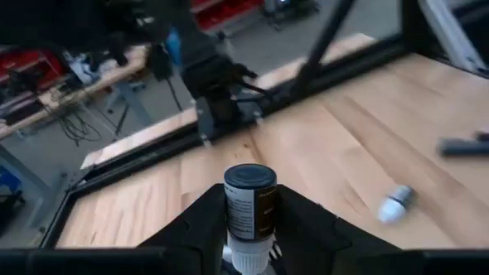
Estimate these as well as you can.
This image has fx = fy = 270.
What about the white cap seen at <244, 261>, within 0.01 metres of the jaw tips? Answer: no
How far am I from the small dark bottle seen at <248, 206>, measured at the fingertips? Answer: 17 millimetres
